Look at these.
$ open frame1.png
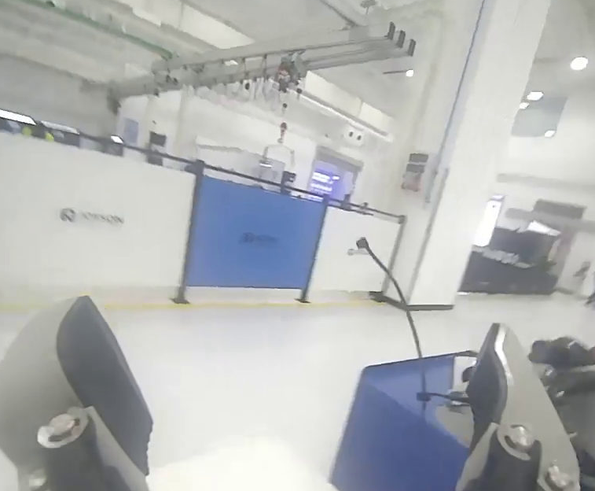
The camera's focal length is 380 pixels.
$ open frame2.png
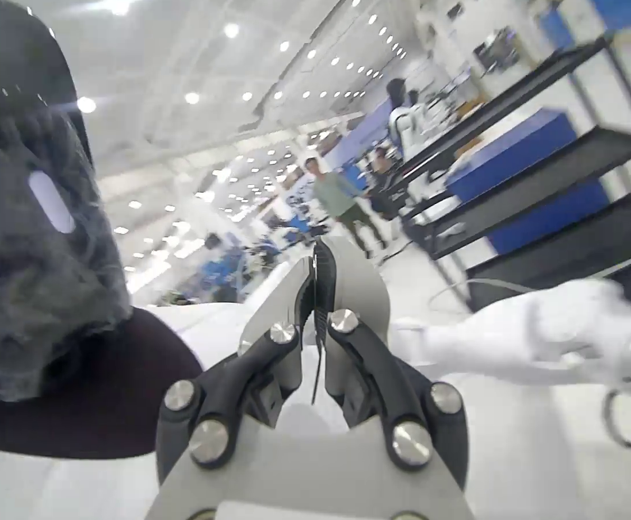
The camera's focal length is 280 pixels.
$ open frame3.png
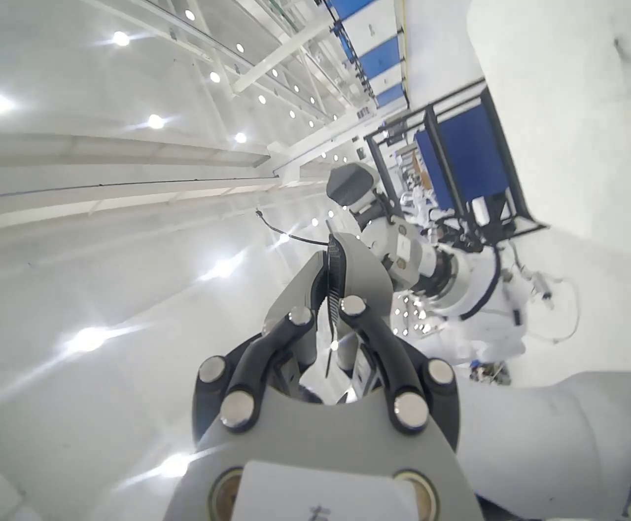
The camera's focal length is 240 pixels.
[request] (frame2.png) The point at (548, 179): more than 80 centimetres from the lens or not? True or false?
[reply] true
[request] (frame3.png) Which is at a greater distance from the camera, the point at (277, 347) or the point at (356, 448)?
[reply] point at (277, 347)
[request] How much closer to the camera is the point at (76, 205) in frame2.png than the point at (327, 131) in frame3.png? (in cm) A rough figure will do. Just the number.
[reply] 561
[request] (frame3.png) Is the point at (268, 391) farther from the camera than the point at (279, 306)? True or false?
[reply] false
